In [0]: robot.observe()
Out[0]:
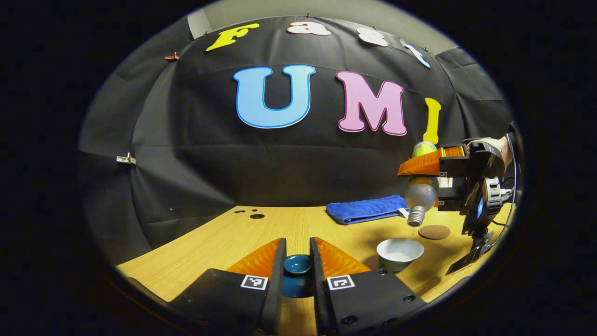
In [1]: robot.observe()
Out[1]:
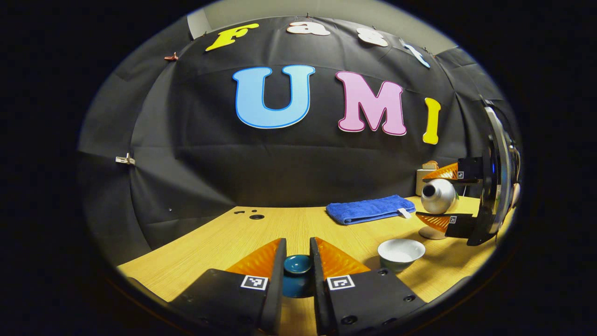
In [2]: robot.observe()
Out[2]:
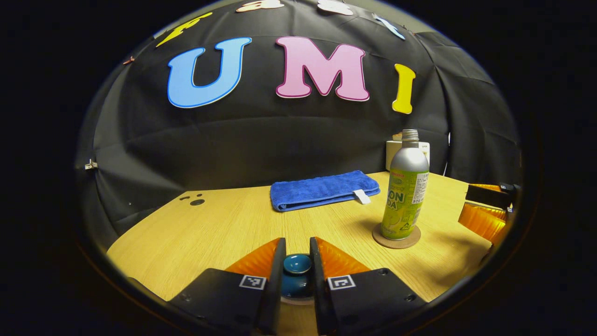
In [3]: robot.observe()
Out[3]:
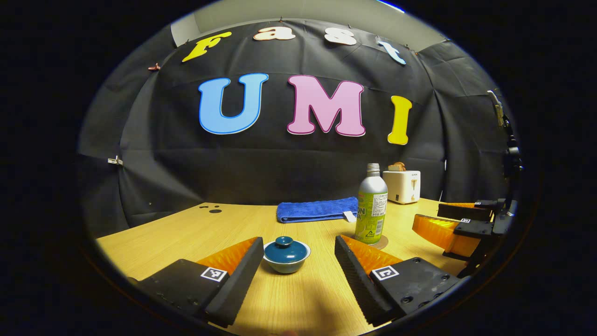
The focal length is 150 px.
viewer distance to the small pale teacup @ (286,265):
17 cm
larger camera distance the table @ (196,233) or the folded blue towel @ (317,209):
the folded blue towel
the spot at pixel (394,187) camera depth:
59 cm
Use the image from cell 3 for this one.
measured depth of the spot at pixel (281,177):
64 cm
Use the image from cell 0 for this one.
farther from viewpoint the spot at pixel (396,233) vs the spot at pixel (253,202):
the spot at pixel (253,202)
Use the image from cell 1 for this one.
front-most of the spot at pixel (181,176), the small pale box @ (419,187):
the spot at pixel (181,176)
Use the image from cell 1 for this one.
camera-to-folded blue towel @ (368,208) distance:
48 cm
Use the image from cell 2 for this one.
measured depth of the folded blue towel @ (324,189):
44 cm
